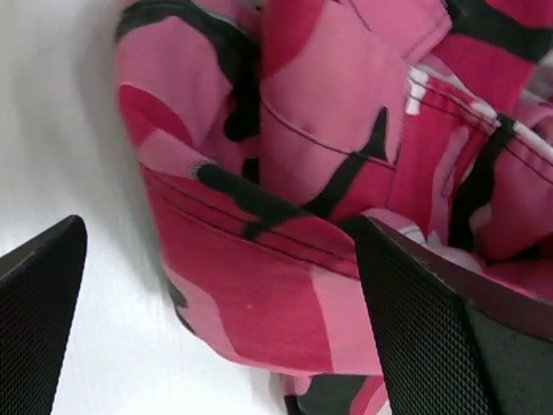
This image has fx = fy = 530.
- Tell me how far into the scene the surface at column 485, row 63 sits, measured from the camera. Give it in meters. Number only.
= 0.25
- depth from camera for the surface at column 265, row 310
Give it in meters. Number only.
= 0.18
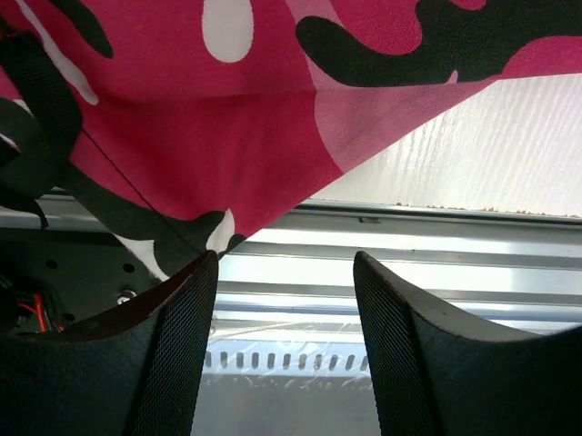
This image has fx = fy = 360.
- Tell me how far into the scene the surface at column 405, row 242 sits, measured from the camera. Give it in meters. Number only.
= 0.20
- depth from camera for the surface at column 233, row 58
Give it in meters. Number only.
= 0.13
